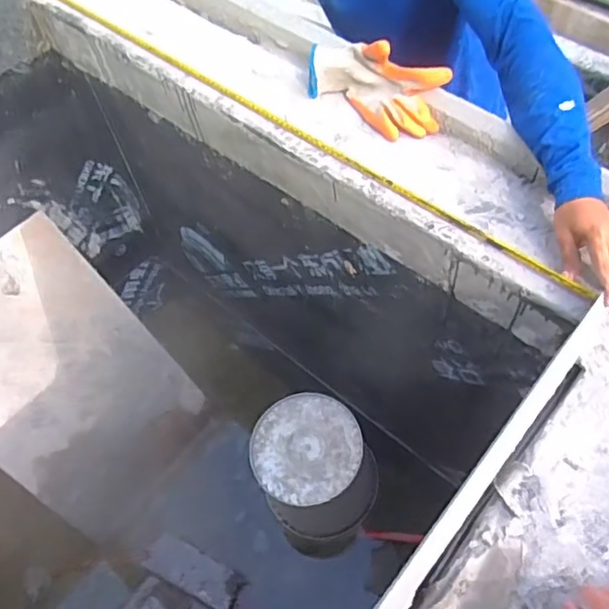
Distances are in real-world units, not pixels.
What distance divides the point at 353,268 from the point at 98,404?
85.3 centimetres

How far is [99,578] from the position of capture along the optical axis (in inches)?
63.68

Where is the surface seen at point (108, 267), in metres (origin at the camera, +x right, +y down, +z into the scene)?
(-0.546, -0.104, 1.726)

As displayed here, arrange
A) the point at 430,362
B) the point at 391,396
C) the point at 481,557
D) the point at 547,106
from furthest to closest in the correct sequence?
1. the point at 391,396
2. the point at 430,362
3. the point at 547,106
4. the point at 481,557

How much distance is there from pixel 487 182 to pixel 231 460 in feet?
3.652

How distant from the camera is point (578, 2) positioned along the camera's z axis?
8.116ft

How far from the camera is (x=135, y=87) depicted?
1.121 metres

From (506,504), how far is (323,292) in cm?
65.6

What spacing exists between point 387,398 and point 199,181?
613 millimetres

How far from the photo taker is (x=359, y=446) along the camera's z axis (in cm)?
139.4

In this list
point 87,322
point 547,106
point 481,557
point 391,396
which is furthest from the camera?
point 87,322

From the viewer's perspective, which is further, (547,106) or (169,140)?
(169,140)

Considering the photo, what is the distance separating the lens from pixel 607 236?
2.286 ft

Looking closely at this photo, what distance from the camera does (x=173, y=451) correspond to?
1.630m

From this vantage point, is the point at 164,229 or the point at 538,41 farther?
the point at 164,229

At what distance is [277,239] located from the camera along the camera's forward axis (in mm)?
1185

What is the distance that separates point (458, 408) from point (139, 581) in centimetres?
94.0

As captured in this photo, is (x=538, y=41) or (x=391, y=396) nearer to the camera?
(x=538, y=41)

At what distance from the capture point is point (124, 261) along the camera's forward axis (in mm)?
1766

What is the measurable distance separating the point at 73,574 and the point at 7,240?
87.5 centimetres

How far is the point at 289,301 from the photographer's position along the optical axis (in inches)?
53.61

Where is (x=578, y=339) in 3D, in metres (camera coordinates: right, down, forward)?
(0.317, 0.041, 0.695)

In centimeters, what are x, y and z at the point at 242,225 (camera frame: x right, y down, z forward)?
(-12.6, -16.3, 125.4)
